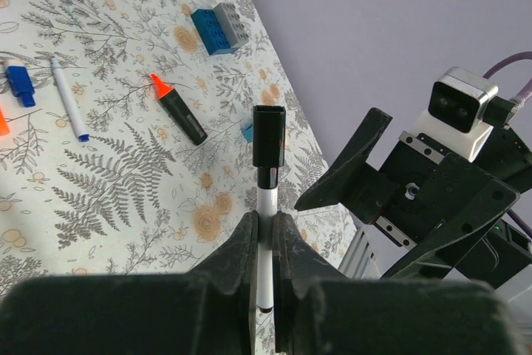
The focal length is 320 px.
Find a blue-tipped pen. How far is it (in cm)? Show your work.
Position in the image: (66, 92)
Edge pixels: (51, 58), (85, 141)
Apparent size = √((85 − 51)² + (141 − 58)²) = 90 px
Real size ≈ 8.5 cm
Distance = focal length × real size ÷ apparent size = 320 × 8.5 ÷ 90 = 30.2 cm
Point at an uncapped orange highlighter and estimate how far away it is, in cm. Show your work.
Position in the image: (182, 114)
Edge pixels: (151, 74), (201, 143)
Apparent size = √((201 − 151)² + (143 − 74)²) = 85 px
Real size ≈ 10.0 cm
Distance = focal length × real size ÷ apparent size = 320 × 10.0 ÷ 85 = 37.6 cm
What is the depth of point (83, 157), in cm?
30.1
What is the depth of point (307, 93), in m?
0.688
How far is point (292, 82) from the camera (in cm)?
69.0
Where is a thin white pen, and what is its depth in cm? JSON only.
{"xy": [265, 194], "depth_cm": 13.5}
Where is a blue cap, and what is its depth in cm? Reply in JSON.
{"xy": [18, 80], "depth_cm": 26.5}
